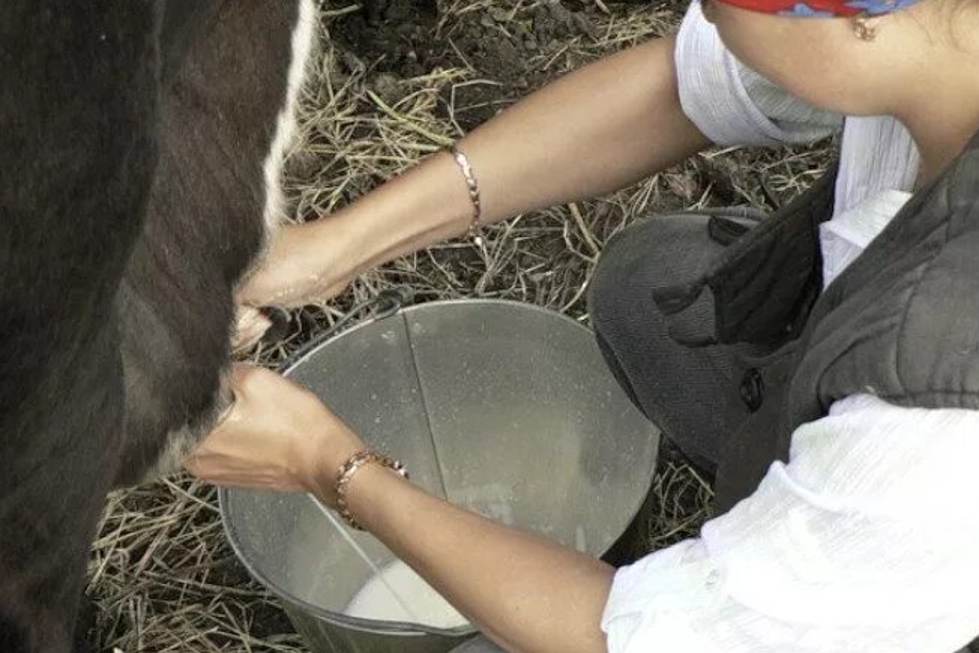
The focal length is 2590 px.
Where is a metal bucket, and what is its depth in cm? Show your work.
Position in the image: (461, 448)
Edge pixels: (248, 568), (605, 367)
Apparent size = √((605 - 248)² + (568 - 367)²) = 410 px
Real size ≈ 27.8 cm
Distance from the camera = focal length × real size / apparent size = 2590 × 27.8 / 410 = 175.6 cm
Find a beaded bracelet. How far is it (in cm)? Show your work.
Position in the image: (472, 192)
Edge pixels: (457, 146), (479, 242)
Apparent size = √((479 - 457)² + (242 - 146)²) = 98 px
Real size ≈ 6.0 cm
Distance from the camera = focal length × real size / apparent size = 2590 × 6.0 / 98 = 158.6 cm
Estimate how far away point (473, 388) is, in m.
1.77
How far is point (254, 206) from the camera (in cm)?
145.1
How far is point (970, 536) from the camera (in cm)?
115.7
